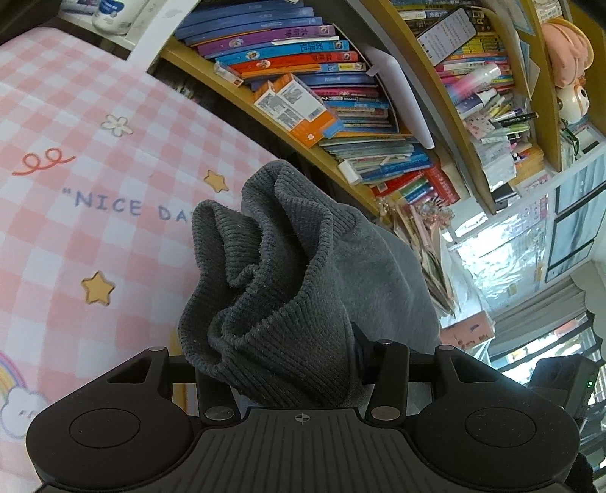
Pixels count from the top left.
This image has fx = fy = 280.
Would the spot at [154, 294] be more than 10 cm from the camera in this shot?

yes

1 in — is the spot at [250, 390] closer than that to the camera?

no

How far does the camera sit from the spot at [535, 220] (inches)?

Roughly 52.0 in.

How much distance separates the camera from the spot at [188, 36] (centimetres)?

The camera is 32.9 cm from the spot at [188, 36].

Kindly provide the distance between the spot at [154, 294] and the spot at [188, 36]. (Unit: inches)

Estimated: 16.7 in.

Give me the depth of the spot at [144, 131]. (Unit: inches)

10.2 in, roughly.

